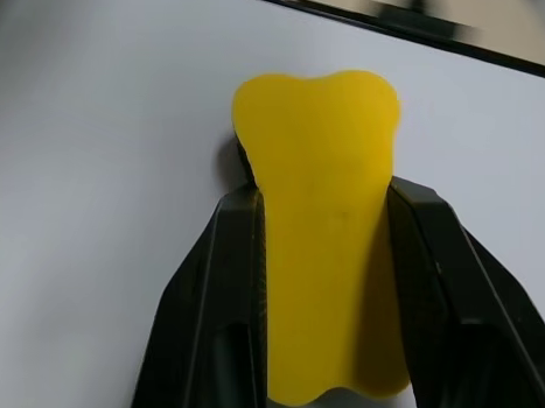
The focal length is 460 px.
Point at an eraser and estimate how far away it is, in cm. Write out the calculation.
Location: (320, 215)
Edges: (314, 77), (331, 389)
Span in pixels = √((331 − 314)² + (389 − 77)²) = 312 px
True span ≈ 6.4 cm
Depth = focal length × true span / span in pixels = 460 × 6.4 / 312 = 9.4 cm
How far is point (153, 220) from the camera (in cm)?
10.3
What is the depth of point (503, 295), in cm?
6.6
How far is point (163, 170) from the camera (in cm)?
10.8
